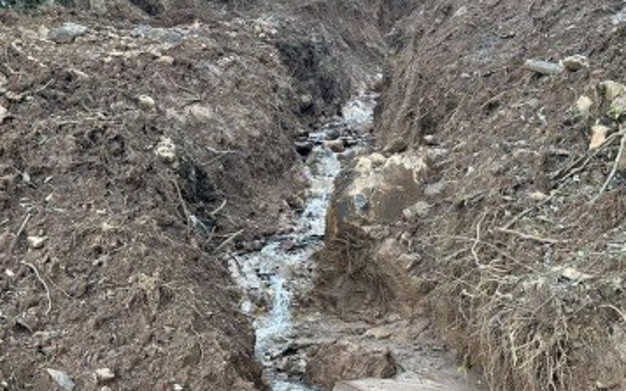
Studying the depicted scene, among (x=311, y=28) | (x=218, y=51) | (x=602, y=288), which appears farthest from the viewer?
(x=311, y=28)

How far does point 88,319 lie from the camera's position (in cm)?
521

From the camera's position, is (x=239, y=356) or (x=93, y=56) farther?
(x=93, y=56)

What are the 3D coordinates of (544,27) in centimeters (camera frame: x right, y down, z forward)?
(240, -174, 832)

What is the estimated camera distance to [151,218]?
6.14 meters

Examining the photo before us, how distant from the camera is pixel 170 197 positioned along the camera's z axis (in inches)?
262

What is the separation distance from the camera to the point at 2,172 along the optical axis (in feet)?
19.7

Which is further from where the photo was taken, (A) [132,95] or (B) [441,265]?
(A) [132,95]

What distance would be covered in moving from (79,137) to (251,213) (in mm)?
2112

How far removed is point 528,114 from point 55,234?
3.96 metres

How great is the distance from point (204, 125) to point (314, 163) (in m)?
1.83

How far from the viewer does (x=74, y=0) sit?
468 inches

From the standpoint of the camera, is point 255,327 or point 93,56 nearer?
point 255,327

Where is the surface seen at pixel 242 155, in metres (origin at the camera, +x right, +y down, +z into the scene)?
(-0.73, -0.42, 8.53)

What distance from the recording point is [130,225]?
5935mm

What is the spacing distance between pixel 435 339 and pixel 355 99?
734 centimetres

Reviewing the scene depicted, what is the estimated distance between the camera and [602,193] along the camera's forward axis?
5398mm

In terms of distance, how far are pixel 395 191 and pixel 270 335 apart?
173cm

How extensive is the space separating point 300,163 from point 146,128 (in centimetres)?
263

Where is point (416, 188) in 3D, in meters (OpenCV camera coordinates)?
(0.93, -0.06, 7.19)

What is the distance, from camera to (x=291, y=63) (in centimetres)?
1172

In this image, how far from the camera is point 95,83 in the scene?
759 centimetres

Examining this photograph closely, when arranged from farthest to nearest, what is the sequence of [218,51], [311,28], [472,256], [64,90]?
[311,28], [218,51], [64,90], [472,256]
